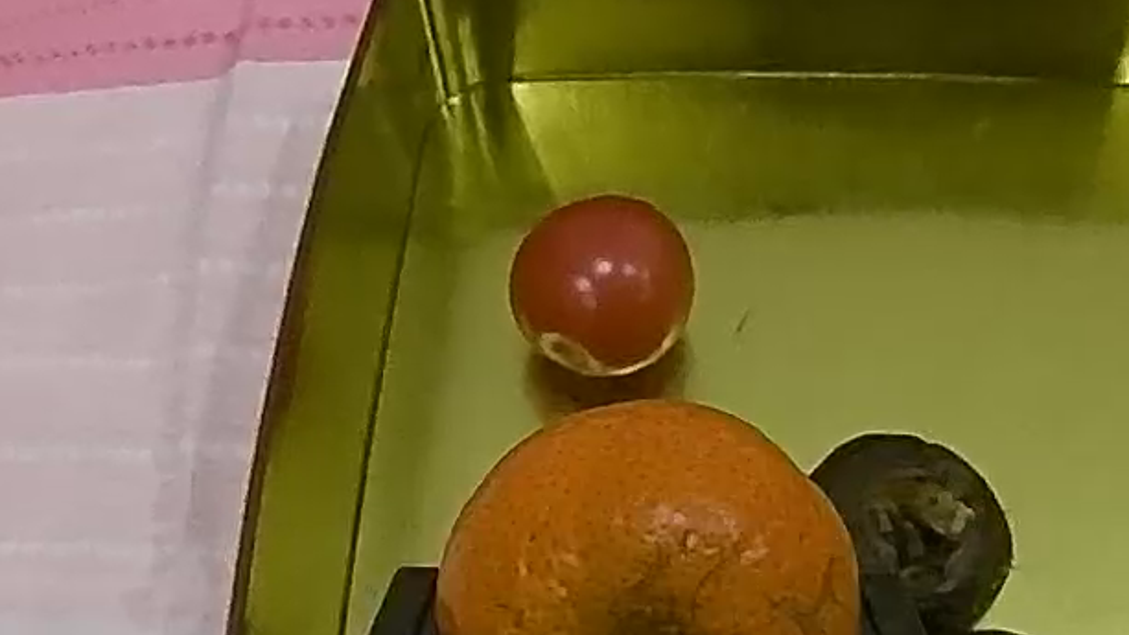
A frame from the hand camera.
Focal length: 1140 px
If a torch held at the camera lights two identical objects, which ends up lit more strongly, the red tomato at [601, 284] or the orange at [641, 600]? the orange
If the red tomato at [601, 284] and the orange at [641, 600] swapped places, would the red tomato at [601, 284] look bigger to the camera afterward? yes
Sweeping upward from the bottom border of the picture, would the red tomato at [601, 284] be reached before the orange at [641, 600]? no
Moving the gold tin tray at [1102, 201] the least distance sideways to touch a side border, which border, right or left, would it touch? right
